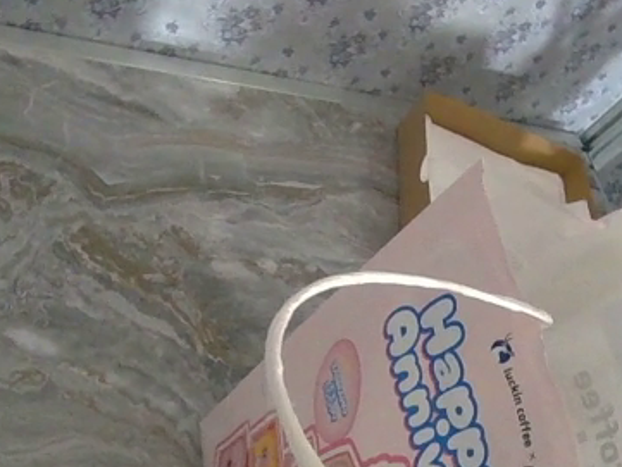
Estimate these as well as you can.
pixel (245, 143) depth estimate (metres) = 0.61
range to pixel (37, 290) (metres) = 0.46
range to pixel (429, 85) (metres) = 0.77
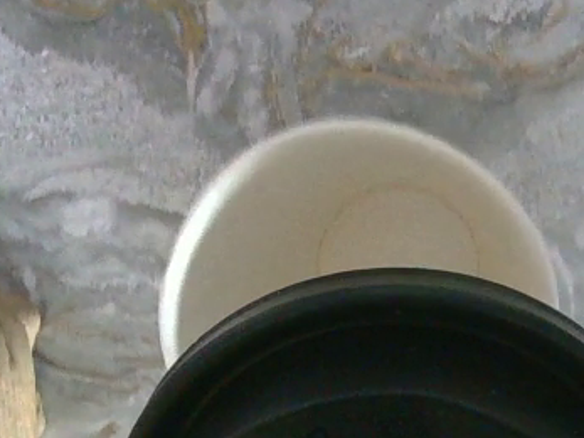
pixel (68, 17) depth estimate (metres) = 0.28
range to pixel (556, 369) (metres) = 0.08
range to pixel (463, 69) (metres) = 0.24
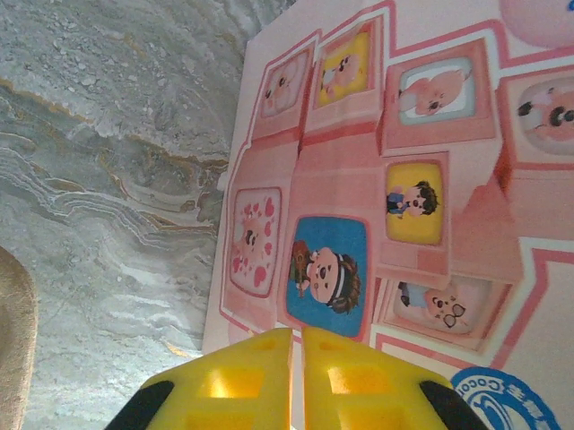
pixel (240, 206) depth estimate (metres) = 0.21
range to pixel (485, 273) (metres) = 0.09
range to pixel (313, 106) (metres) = 0.17
